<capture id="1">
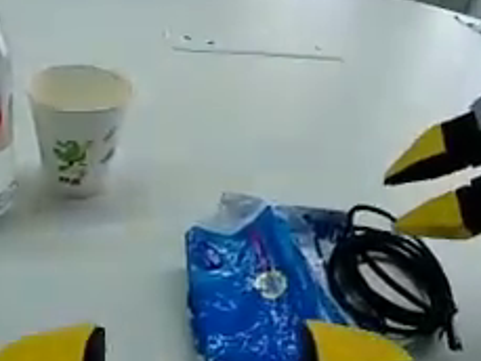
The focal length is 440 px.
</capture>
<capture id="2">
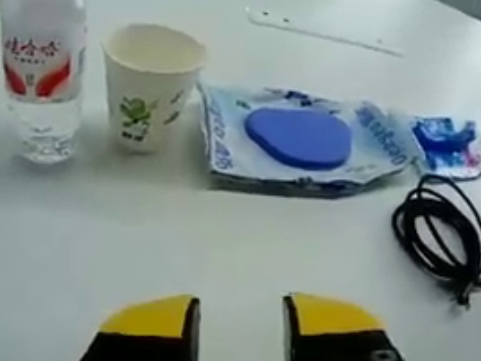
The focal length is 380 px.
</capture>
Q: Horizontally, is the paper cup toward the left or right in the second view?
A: left
